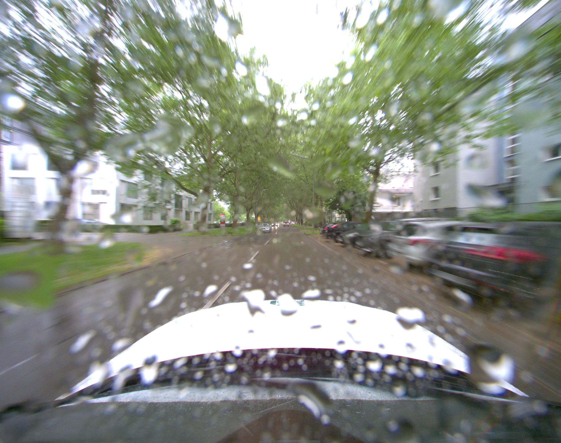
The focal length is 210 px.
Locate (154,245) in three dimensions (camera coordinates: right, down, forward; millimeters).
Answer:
(-8137, 1561, 13184)

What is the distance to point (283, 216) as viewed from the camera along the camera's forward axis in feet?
80.1

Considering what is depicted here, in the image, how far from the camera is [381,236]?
837 centimetres

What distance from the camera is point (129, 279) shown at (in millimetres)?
6124

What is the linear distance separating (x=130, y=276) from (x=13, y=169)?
4200 centimetres

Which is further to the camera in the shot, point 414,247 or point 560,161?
point 560,161

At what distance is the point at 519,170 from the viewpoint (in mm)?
16164

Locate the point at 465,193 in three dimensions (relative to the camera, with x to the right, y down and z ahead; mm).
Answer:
(17305, -2474, 20018)

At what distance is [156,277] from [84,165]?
7101 mm

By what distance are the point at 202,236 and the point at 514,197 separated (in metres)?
28.8

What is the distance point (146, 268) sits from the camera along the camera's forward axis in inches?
302

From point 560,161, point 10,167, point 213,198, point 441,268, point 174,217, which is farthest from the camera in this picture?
point 213,198

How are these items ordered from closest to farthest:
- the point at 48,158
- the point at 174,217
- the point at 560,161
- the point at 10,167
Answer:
the point at 48,158 < the point at 560,161 < the point at 10,167 < the point at 174,217

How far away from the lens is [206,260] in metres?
8.96

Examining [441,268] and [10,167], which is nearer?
[441,268]

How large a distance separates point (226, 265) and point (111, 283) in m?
3.30

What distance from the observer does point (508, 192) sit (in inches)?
752

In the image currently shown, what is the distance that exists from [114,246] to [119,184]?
2509 cm

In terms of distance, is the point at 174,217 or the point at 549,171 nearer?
the point at 549,171

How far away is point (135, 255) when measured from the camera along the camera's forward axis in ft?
29.6

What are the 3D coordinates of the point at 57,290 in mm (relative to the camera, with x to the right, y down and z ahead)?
(-5380, 1645, 4964)

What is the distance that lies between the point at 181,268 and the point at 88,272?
102 inches

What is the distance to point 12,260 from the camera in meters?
7.02
